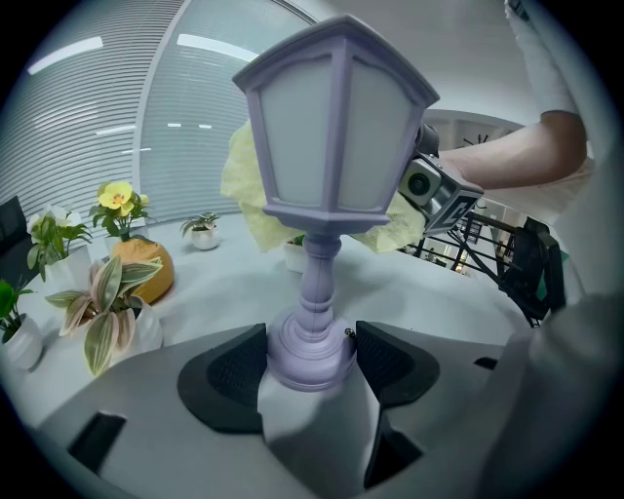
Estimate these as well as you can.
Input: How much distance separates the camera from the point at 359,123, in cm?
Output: 3.1 cm
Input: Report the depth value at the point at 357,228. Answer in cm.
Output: 6.4 cm
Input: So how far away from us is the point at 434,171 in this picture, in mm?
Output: 86 mm
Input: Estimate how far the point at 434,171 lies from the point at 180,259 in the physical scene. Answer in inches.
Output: 14.9 in
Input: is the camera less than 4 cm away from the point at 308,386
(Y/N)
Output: N
